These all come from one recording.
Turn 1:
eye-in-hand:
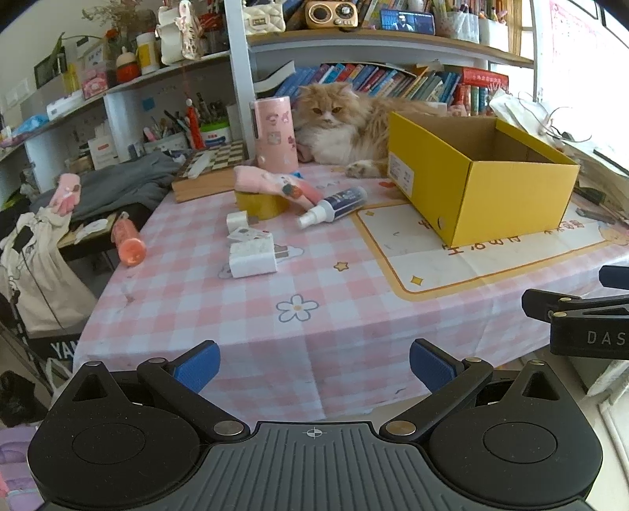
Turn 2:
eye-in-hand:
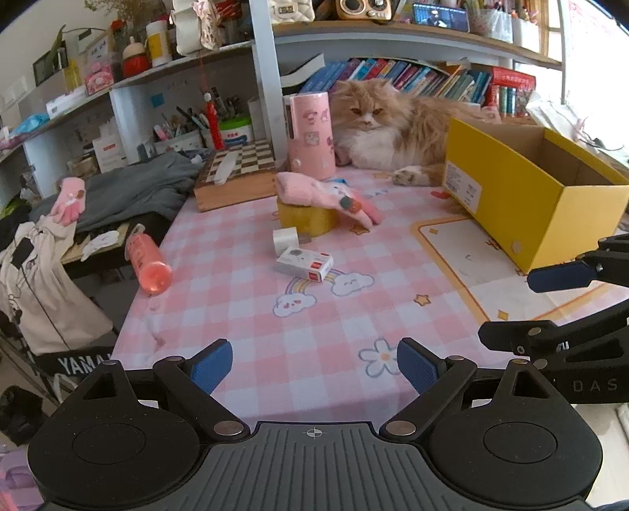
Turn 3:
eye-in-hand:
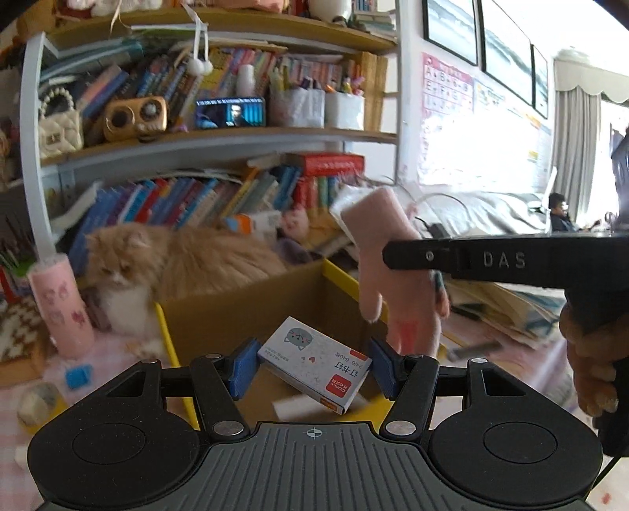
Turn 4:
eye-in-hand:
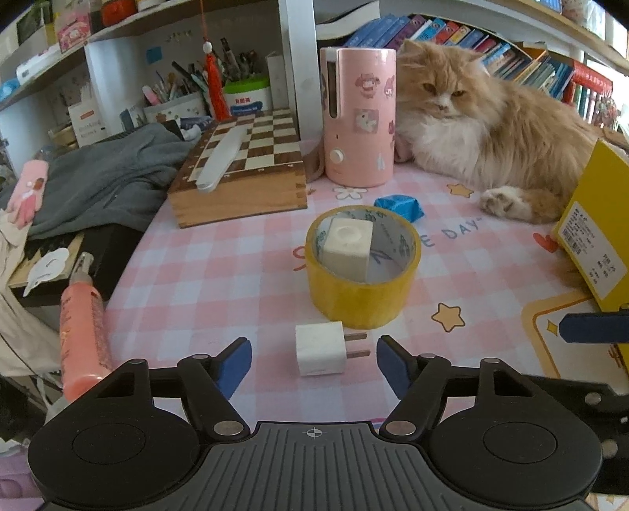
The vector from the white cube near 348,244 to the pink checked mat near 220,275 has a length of 12.1 cm.
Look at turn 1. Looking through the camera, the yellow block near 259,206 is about 41.7 cm away.
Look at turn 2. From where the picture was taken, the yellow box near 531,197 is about 24.1 cm away.
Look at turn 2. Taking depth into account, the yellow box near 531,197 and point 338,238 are 23.7 cm apart.
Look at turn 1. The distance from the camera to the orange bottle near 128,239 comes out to 34.8 cm.
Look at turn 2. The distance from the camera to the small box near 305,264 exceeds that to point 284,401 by 10.3 cm.
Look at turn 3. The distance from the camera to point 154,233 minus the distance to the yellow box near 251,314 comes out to 9.9 cm.
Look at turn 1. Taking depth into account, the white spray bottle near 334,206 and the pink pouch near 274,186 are 8.9 cm apart.
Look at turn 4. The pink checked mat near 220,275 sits 24.4 cm from the camera.
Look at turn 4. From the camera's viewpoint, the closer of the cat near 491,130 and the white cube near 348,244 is the white cube.
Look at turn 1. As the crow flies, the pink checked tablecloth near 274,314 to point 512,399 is 23.5 cm.
